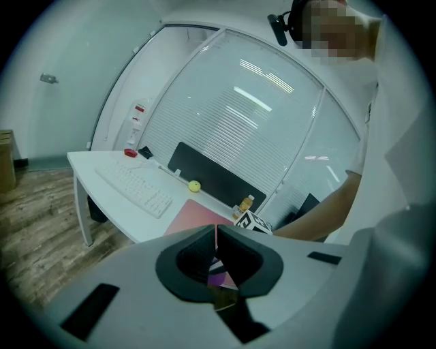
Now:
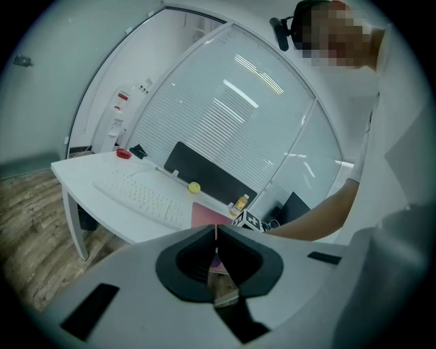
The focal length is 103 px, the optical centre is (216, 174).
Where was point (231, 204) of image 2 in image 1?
[235, 206]
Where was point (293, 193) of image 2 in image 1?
[310, 195]
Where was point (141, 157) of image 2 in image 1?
[147, 157]
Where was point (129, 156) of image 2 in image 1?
[135, 155]
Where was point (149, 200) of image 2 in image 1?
[138, 187]
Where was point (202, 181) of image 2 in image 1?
[204, 180]
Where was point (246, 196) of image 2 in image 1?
[251, 197]
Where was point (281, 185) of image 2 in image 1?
[294, 186]
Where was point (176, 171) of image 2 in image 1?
[178, 170]
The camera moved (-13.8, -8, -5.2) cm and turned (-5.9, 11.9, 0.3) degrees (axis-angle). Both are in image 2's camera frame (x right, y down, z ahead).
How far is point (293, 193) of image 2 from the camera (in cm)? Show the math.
Same point in image 1: (310, 195)
Lens distortion: too large to triangulate
Estimated depth ≈ 82.4 cm
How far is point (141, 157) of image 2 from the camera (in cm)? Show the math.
Same point in image 1: (147, 157)
Lens distortion: too large to triangulate
Estimated depth ≈ 63.4 cm
